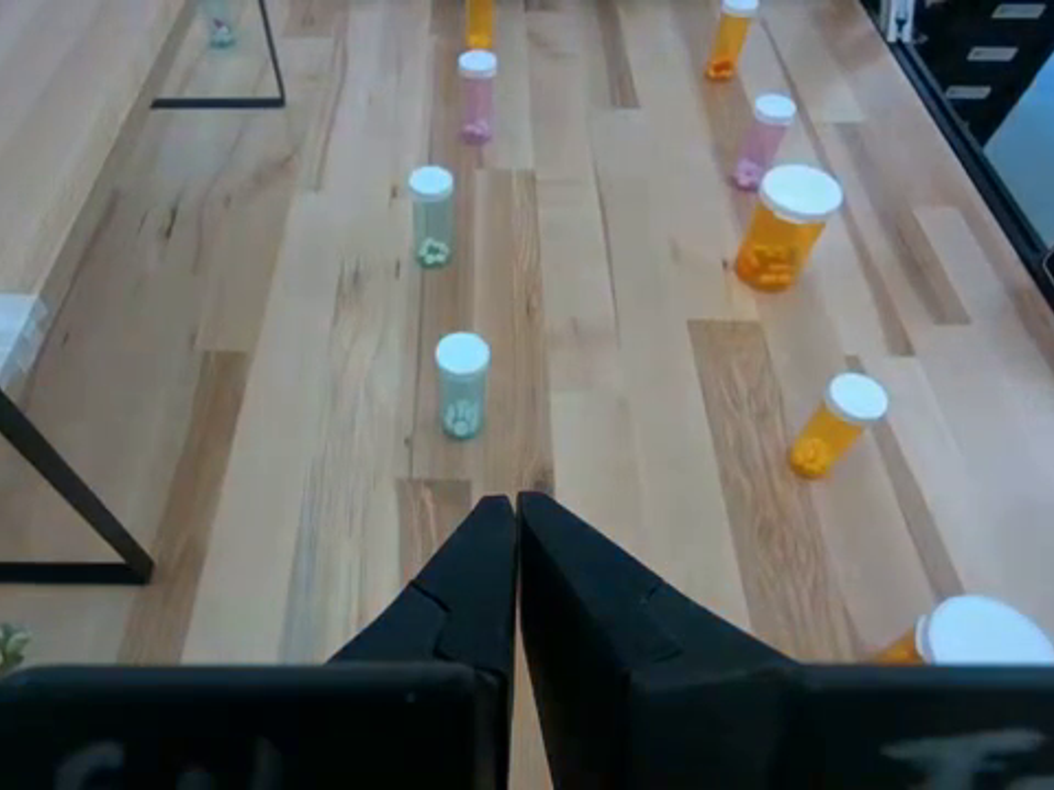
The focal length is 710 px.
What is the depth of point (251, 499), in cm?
37.2
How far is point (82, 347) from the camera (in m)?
0.431
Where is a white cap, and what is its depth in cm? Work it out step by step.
Location: (973, 633)
Endpoints: (918, 629), (1039, 629)
Apparent size = 1039 - 918 = 121 px
Physical size ≈ 4.4 cm
Depth = focal length * physical size / apparent size = 710 * 4.4 / 121 = 25.8 cm
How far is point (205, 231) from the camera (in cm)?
48.9
